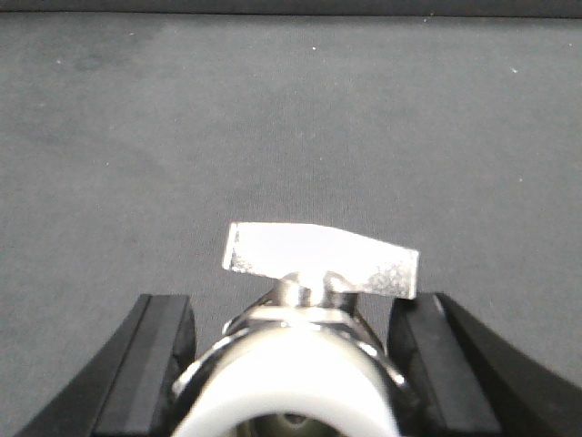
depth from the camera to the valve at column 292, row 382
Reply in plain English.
The valve at column 292, row 382 sits 3.2 inches from the camera.
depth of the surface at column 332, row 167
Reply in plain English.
The surface at column 332, row 167 sits 21.4 inches from the camera.
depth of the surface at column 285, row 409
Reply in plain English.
The surface at column 285, row 409 sits 3.2 inches from the camera.
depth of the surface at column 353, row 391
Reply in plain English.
The surface at column 353, row 391 sits 3.2 inches from the camera.
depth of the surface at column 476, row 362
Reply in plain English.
The surface at column 476, row 362 sits 3.4 inches from the camera.
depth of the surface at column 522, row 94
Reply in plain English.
The surface at column 522, row 94 sits 25.0 inches from the camera.
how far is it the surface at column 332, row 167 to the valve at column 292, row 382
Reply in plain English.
The vector from the surface at column 332, row 167 to the valve at column 292, row 382 has a length of 18.6 inches.
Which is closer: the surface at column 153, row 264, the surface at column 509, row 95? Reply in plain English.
When the surface at column 153, row 264 and the surface at column 509, row 95 are compared by distance to the camera, the closer is the surface at column 153, row 264.
